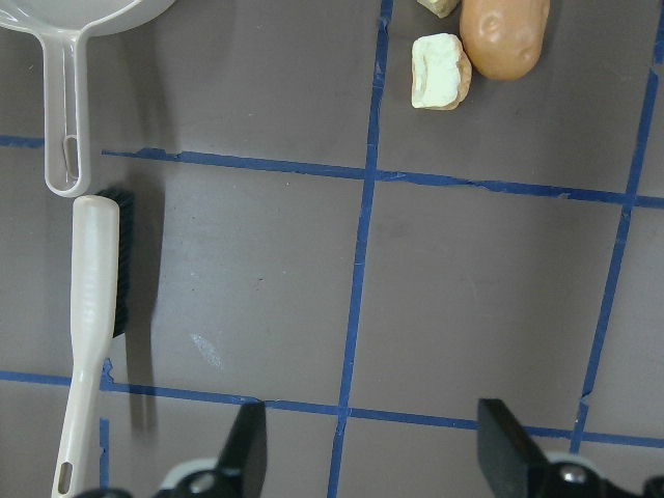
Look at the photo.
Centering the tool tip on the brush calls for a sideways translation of 20.6 cm left.
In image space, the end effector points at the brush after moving up.
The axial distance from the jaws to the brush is 24.8 cm.
